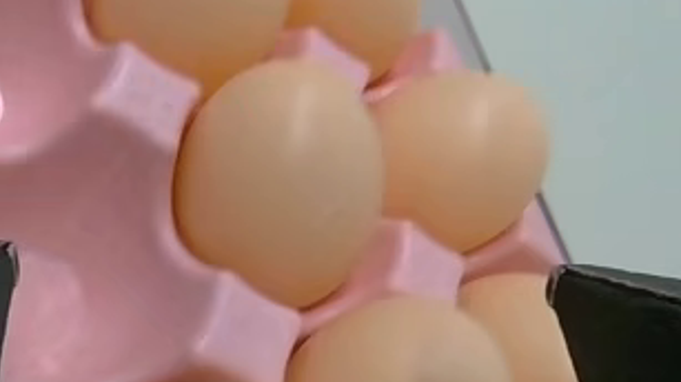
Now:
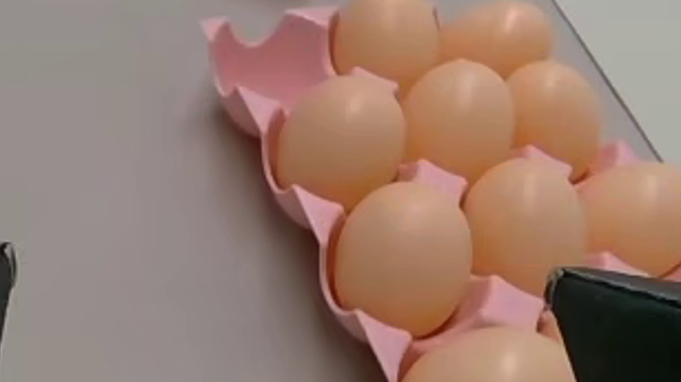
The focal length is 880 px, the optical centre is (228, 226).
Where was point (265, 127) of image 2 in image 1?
out of view
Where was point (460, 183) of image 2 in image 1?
[188, 92]
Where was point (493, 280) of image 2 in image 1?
[224, 283]
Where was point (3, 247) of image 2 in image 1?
on the gripper
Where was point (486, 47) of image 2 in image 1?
out of view
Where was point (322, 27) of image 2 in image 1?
out of view
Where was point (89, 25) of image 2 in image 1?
out of view
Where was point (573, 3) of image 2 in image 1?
out of view
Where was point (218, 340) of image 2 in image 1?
out of view
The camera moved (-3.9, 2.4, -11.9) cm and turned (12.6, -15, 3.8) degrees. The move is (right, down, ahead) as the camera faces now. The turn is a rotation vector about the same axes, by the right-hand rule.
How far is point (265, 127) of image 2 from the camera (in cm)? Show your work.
Match in image 1: out of view, so can't triangulate
Depth ~ 27.9 cm
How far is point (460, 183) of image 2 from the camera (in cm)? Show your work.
Match in image 1: (188, 92)
Lens distortion: small
Corrected for the turn = (188, 92) rotated by (-12.6, 15, -3.8) degrees = (419, 282)
Parallax in y = 282 - 183 = 99 px
Pixels from centre = 282 - 226 = 56 px
Depth = (focal length * move down - pixels from centre * move ahead) / parallax = (880 * 2.4 - 56 * (-11.9)) / 99 = (2112 - (-666.4)) / 99 = 2778.4 / 99 = 28.1 cm
